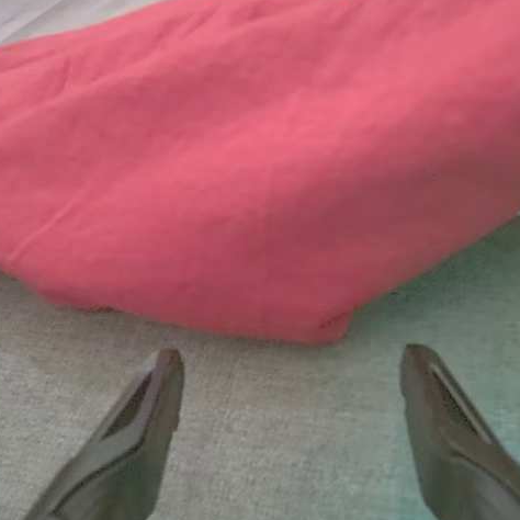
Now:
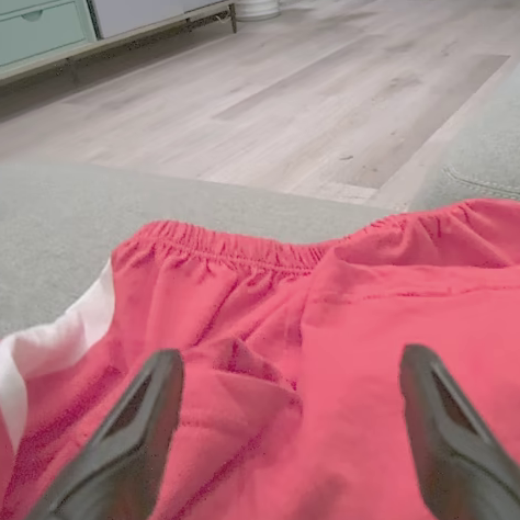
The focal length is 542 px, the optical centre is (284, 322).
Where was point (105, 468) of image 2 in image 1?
on the gripper
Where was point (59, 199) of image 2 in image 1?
out of view
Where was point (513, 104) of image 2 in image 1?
out of view
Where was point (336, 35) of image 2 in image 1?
out of view
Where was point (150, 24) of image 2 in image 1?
out of view
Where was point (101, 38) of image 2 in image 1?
out of view
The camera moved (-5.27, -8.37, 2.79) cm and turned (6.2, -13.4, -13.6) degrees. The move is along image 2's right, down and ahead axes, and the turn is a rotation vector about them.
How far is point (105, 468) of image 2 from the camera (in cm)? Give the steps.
In image 1: it moves with the camera, so can't triangulate
Depth ≈ 7.8 cm
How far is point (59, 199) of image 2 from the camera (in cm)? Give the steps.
In image 1: out of view, so can't triangulate
Depth ≈ 41.3 cm
